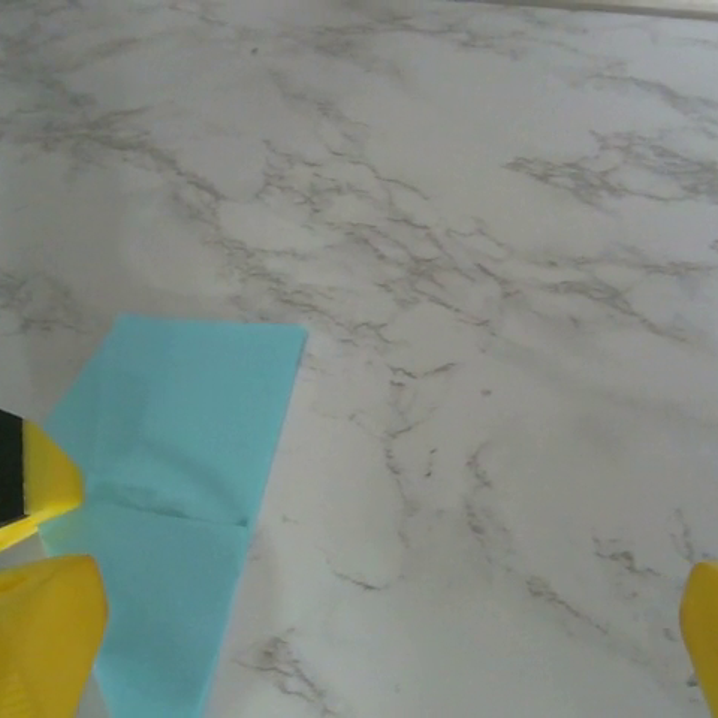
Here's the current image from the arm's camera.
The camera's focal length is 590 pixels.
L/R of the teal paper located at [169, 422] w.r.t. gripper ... Left.
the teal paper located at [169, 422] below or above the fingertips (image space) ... Above.
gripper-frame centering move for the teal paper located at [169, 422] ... 10.3cm to the left and 6.4cm down.
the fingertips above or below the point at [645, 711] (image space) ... Above.
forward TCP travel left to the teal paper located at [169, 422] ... 16.1cm.
